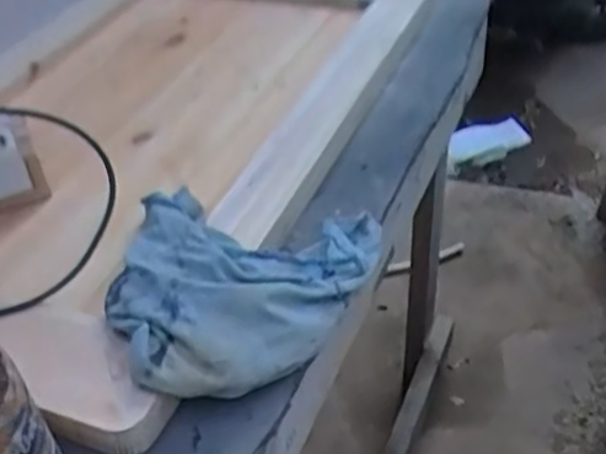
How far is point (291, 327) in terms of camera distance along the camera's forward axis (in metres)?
0.644

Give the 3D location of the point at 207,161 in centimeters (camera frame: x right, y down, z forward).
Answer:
(-11.9, -8.2, 95.4)

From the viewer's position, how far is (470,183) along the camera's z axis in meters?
2.522

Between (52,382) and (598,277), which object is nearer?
(52,382)

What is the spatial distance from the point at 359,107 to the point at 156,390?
1.723ft

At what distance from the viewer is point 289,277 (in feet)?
2.242

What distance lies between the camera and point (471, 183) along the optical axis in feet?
8.298

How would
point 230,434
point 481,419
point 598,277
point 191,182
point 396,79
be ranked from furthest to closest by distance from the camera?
point 598,277 → point 481,419 → point 396,79 → point 191,182 → point 230,434

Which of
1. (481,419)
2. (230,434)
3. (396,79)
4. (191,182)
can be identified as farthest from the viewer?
(481,419)

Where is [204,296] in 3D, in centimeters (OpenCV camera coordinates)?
(-8.2, 5.8, 63.3)

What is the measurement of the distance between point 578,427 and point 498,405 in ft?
0.570

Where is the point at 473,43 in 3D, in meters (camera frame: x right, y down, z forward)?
(0.267, -0.287, 1.211)

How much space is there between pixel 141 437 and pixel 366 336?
1395 mm

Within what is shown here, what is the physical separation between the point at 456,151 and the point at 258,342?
7.258 ft

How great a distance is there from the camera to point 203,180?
965 millimetres

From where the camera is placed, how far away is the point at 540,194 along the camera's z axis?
2.370 metres

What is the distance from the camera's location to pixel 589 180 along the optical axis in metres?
2.477

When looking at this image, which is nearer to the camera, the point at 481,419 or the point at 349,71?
the point at 349,71

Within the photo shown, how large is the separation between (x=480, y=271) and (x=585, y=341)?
12.49 inches

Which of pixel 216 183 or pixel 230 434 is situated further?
pixel 216 183

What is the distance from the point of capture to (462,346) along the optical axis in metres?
1.816

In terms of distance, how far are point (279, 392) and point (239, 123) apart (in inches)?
17.24

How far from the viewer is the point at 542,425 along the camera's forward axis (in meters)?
1.666
